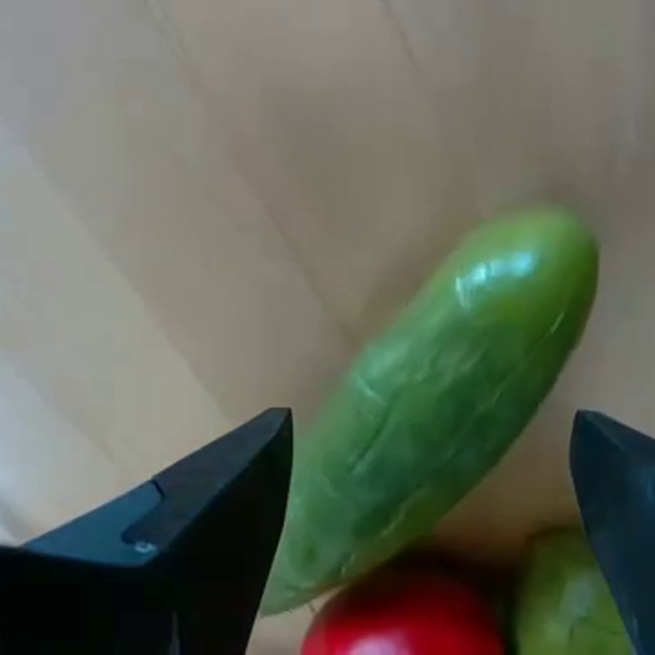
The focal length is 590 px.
Q: Looking at the image, how far left or right of the fingertips is the pod located at [441, 410]? I need it in inches.
A: right 0.1 in
Q: Give the along-axis distance from the fingertip plane to the pod located at [441, 410]. I need it in inches.
A: 0.7 in
